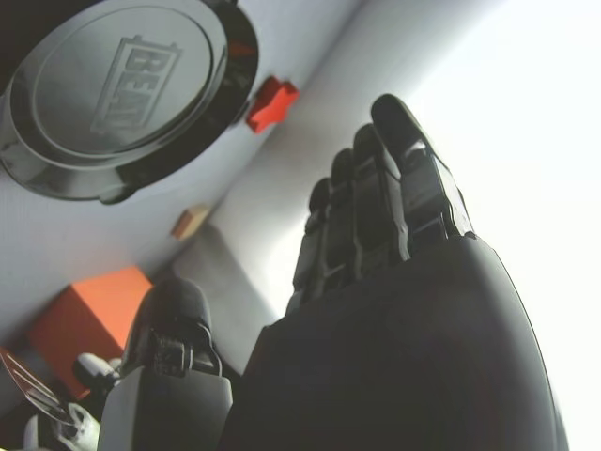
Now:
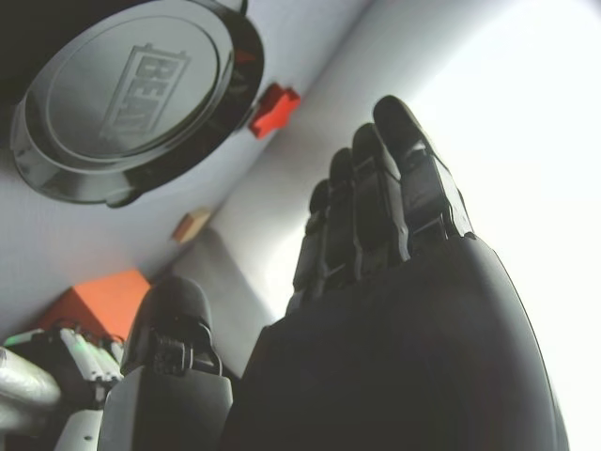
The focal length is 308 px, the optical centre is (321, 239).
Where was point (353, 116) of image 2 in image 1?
[353, 109]
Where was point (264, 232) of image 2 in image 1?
[264, 228]
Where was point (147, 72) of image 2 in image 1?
[137, 65]
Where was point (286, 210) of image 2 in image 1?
[287, 206]
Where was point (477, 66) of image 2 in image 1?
[480, 57]
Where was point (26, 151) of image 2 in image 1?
[12, 145]
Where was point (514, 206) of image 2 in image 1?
[517, 201]
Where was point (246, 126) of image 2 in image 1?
[243, 120]
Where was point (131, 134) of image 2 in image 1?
[124, 130]
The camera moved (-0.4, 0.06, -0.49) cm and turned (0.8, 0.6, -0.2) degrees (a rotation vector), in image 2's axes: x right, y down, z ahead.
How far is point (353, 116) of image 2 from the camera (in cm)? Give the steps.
Same point in image 1: (353, 109)
Lens distortion: small
Without the rotation = (353, 109) rotated by (-0.8, -0.6, 0.2) degrees = (350, 114)
Shift in x = 350 − 353 = -3 px, too small to triangulate
Estimated depth ≈ 34.8 cm
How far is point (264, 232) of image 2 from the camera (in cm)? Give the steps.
Same point in image 1: (264, 228)
Lens distortion: small
Without the rotation = (264, 228) rotated by (-0.8, -0.6, 0.2) degrees = (261, 232)
Shift in x = 261 − 264 = -3 px, too small to triangulate
Estimated depth ≈ 46.1 cm
